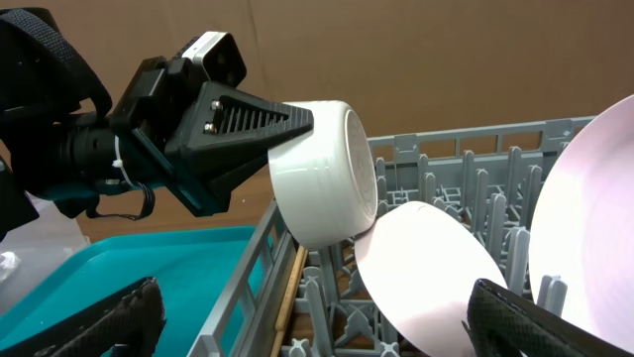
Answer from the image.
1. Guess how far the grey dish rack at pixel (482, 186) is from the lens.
36.2 centimeters.
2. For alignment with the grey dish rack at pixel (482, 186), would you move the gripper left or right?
Right, as far as I can tell.
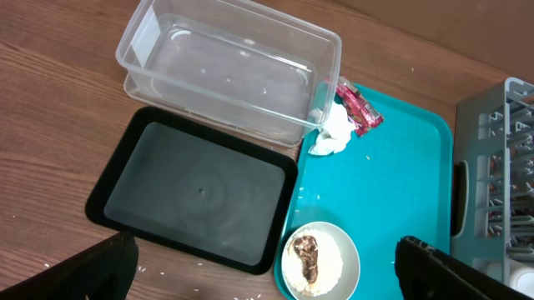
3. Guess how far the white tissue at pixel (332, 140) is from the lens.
47.5 centimeters.
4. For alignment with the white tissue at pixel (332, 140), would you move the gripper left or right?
Right, as far as I can tell.
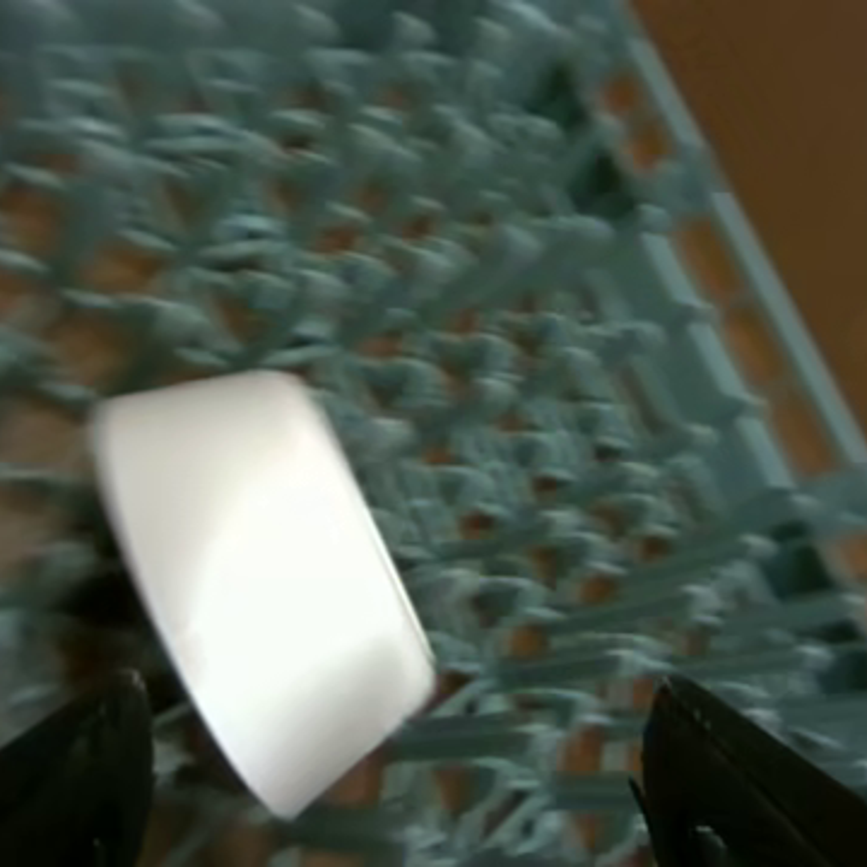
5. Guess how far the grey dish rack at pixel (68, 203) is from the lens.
29.4 centimeters.
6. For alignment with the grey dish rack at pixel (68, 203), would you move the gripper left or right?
Left, as far as I can tell.
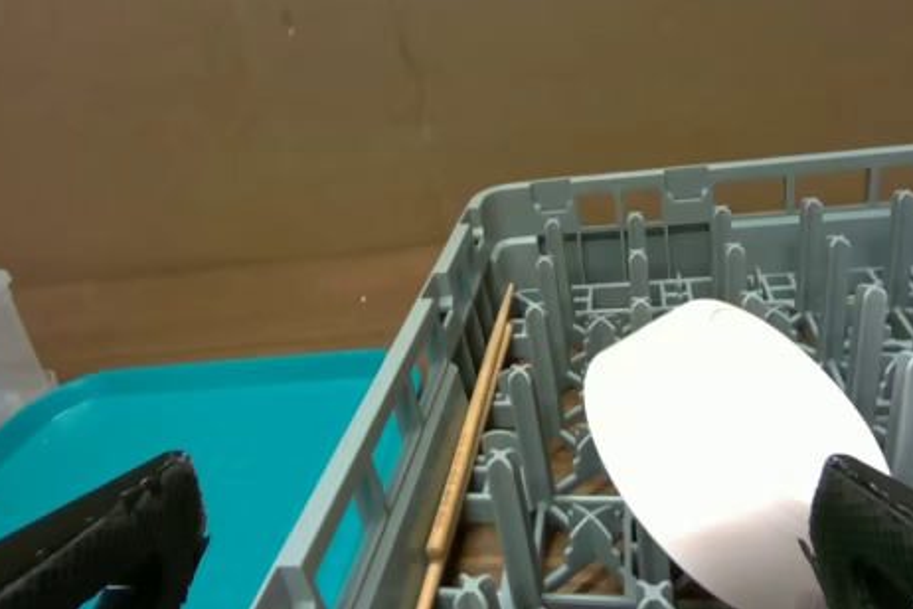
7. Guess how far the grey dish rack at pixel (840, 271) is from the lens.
35.8 centimeters.
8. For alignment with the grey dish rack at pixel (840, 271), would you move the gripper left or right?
Right, as far as I can tell.
